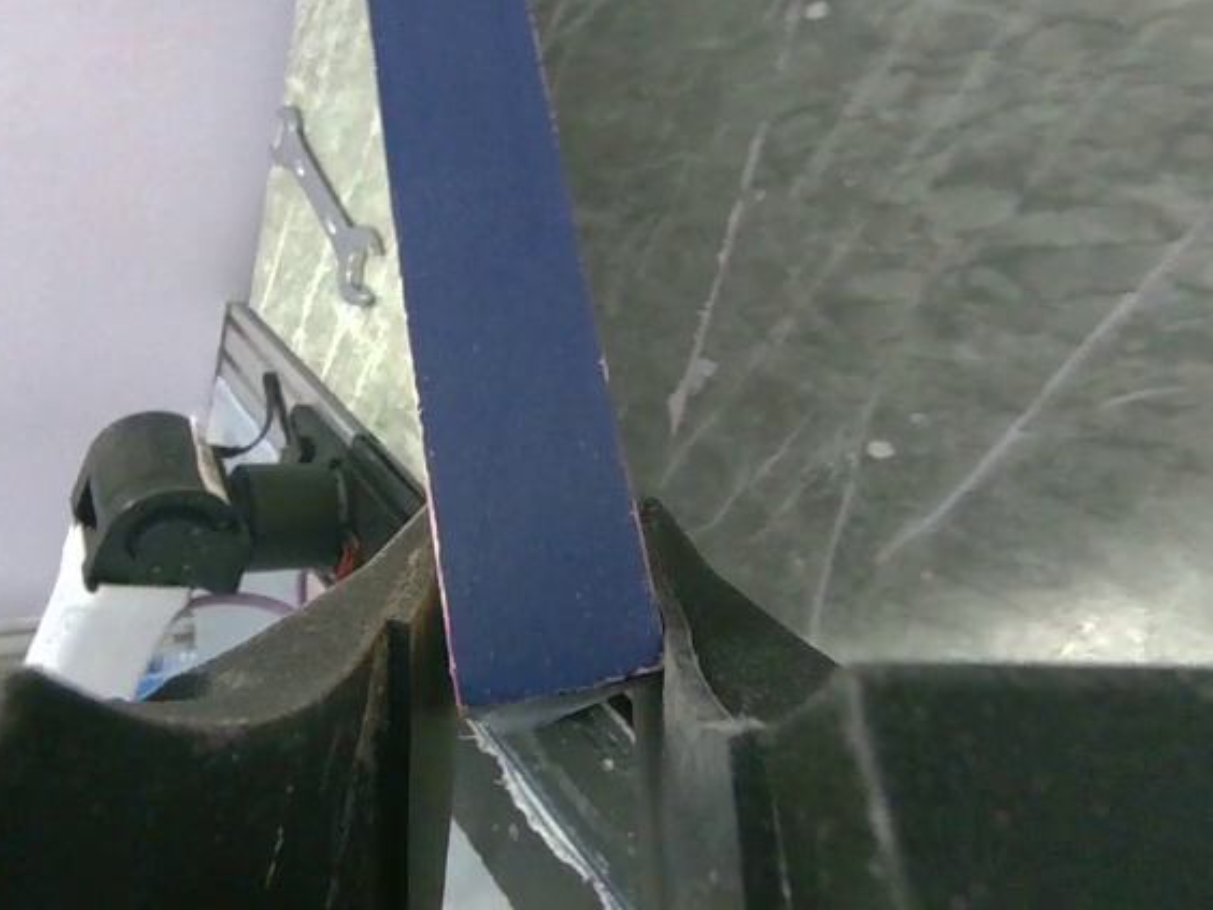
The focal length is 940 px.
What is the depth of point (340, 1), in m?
0.613
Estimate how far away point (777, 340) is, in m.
0.296
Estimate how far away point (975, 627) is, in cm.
24.7
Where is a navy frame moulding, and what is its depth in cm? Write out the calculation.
Pixel: (540, 549)
Edges: (404, 296), (583, 270)
Size in the image = sqrt((583 - 404)^2 + (296 - 270)^2) = 181 px
Real size: about 1.9 cm
Depth = focal length * real size / size in the image = 940 * 1.9 / 181 = 9.9 cm
